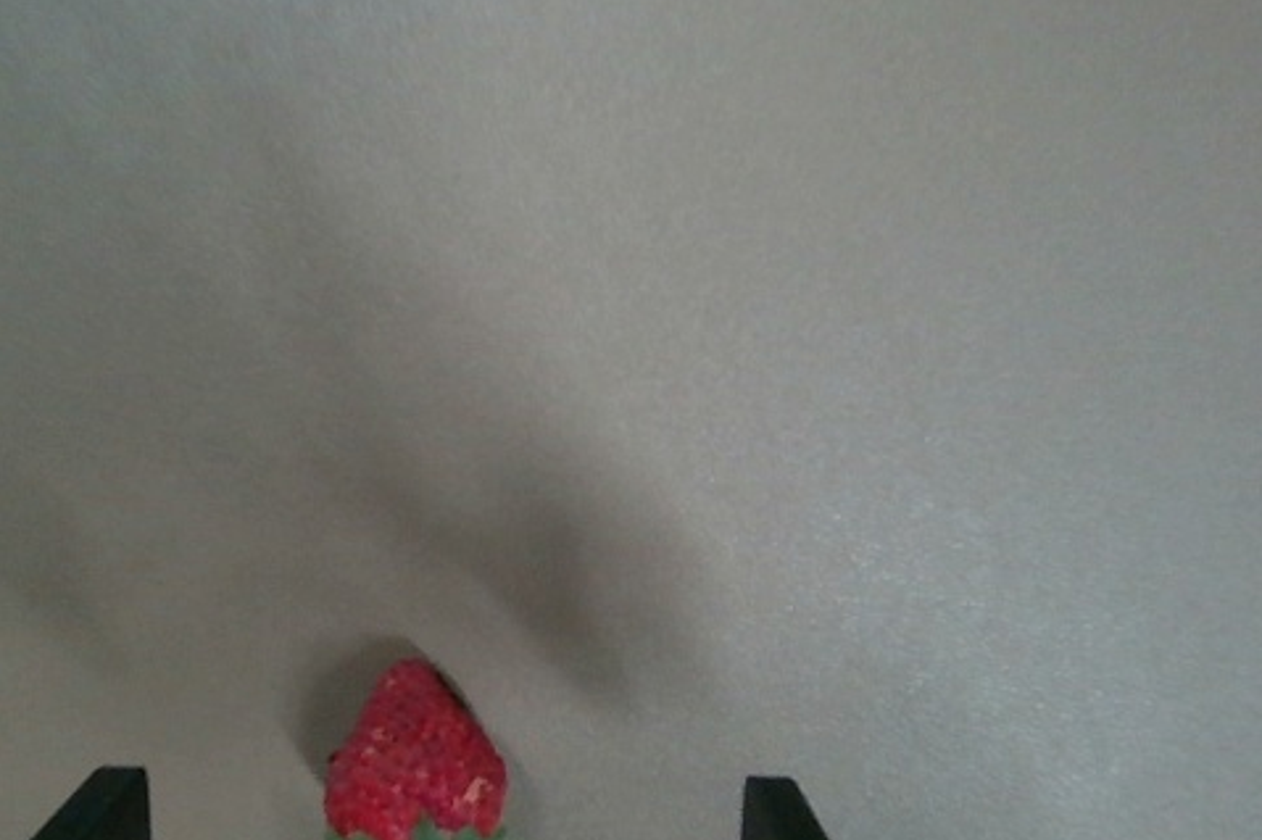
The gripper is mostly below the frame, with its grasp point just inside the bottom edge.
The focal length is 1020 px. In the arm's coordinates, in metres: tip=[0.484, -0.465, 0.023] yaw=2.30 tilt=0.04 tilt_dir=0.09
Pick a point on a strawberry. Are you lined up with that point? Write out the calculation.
Strawberry: at (417, 772)
Where the gripper would land: (451, 814)
Error right in the picture ≈ -0.005 m
Error up in the picture ≈ 0.006 m
Picture right, in the arm's axes = (cos(yaw), sin(yaw)) = (cos(2.30), sin(2.30)) = (-0.666, 0.746)
Picture up, in the arm's axes = (-sin(yaw), cos(yaw)) = (-0.746, -0.666)
Move = error right × picture right + error up × picture up = -0.005 × (-0.666, 0.746) + 0.006 × (-0.746, -0.666) = (-0.001, -0.008) m
Target = tip + move = (0.484, -0.465) + (-0.001, -0.008) = (0.483, -0.473) m
Length of the move = √((-0.001)² + (-0.008)²) = 0.008 m
Lined up (within 0.02 m)? 0.008 < 0.02, so yes
